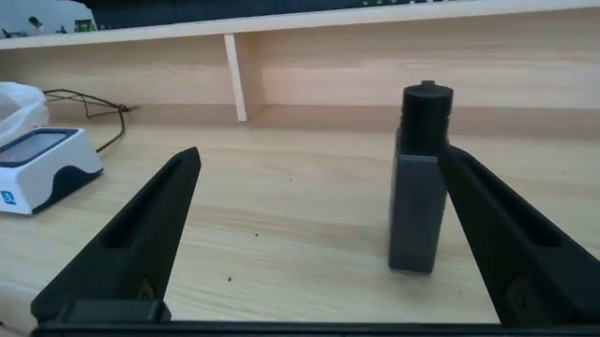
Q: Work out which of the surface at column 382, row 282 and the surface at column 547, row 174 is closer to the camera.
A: the surface at column 382, row 282
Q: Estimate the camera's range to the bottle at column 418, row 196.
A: 20.1 cm
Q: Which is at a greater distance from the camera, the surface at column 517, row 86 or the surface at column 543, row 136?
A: the surface at column 517, row 86
